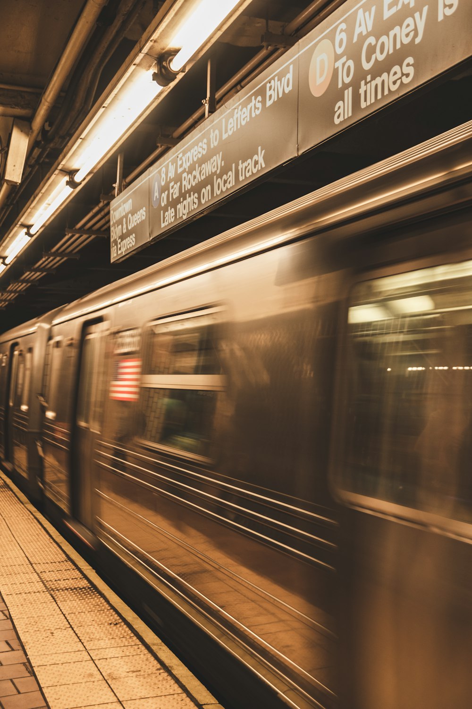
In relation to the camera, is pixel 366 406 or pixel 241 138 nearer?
pixel 366 406

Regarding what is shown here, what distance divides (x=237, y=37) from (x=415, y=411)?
3645mm

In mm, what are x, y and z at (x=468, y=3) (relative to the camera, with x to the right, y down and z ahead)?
(805, -1213, 2271)

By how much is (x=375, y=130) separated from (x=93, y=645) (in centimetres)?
483

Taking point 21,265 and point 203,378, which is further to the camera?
point 21,265

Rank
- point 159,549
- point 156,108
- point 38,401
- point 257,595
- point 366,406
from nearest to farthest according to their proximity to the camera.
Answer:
point 366,406
point 257,595
point 159,549
point 156,108
point 38,401

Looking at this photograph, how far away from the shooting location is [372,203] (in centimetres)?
235

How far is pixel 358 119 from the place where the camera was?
2.83 meters

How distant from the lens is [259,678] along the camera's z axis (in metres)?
2.88

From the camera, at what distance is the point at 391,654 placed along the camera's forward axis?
81.4 inches

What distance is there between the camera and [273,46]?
4207mm

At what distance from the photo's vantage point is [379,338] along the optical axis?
89.7 inches

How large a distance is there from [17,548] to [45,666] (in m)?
2.83

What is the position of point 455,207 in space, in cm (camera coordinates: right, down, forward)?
(67, -45, 201)

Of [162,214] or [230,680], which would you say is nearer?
[230,680]

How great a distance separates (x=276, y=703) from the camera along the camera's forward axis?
273 centimetres

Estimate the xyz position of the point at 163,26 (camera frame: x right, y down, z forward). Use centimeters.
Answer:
(-35, -158, 318)

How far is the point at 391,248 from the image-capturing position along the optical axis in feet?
7.46

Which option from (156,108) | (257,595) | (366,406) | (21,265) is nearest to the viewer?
(366,406)

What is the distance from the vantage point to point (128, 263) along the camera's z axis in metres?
13.3

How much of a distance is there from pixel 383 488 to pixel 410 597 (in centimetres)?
34

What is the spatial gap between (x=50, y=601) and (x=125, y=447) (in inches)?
48.3

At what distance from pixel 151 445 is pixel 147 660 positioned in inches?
49.9
